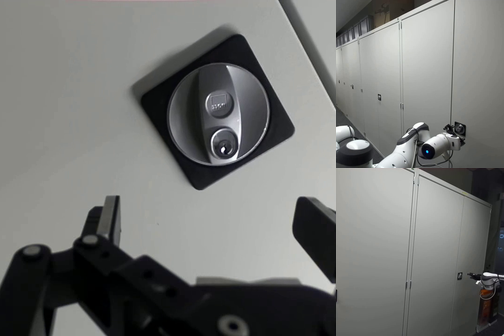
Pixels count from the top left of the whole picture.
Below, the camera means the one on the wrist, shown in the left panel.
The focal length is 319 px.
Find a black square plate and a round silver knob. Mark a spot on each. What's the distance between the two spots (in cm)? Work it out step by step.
Black square plate: at (160, 99), depth ≈ 23.6 cm
Round silver knob: at (218, 116), depth ≈ 22.5 cm
Difference across the image ≈ 4.3 cm
Depth difference = 23.6 − 22.5 = 1.1 cm
Straight-line distance = √(difference across the image² + depth difference²) = √(4.3² + 1.1²) = 4.4 cm
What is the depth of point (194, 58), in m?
0.231
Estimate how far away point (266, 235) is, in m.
0.258
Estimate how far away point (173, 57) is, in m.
0.231
